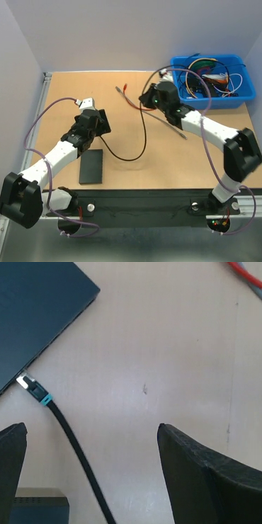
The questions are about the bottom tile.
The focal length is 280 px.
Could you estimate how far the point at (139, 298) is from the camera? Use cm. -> around 28.2 cm
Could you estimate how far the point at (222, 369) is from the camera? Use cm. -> around 30.7 cm
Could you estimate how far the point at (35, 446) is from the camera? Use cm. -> around 24.0 cm
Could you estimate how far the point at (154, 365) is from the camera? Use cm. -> around 28.2 cm
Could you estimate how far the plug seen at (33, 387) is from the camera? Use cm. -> around 23.4 cm
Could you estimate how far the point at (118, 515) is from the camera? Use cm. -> around 26.0 cm
